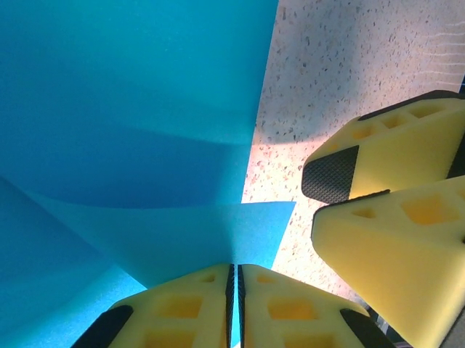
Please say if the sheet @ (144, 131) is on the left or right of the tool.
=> Left
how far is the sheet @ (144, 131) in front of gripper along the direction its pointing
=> 1.5 cm
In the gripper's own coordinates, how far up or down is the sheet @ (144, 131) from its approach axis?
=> 4.5 cm up
